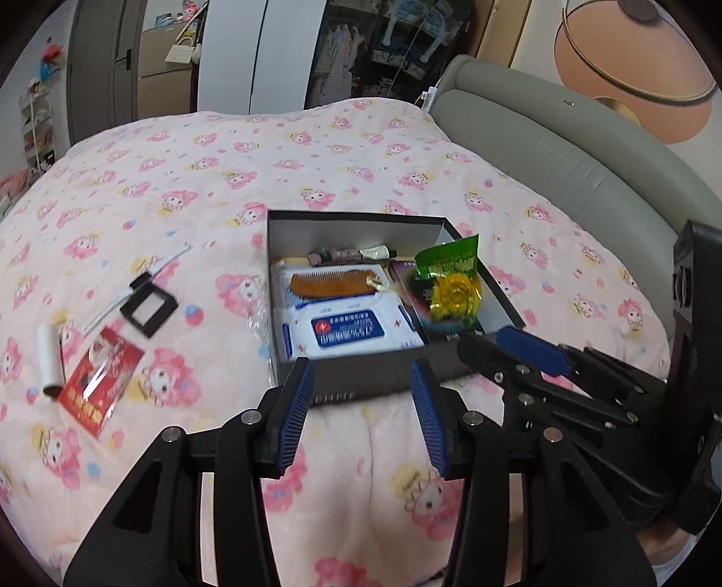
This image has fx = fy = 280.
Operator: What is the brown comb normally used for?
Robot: Combing hair.
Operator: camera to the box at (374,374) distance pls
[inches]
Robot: It's about 10.6 inches away.
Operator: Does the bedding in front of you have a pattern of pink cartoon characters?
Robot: Yes, it is covered with pink cartoon characters.
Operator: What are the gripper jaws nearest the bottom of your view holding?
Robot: Nothing; they are open and empty.
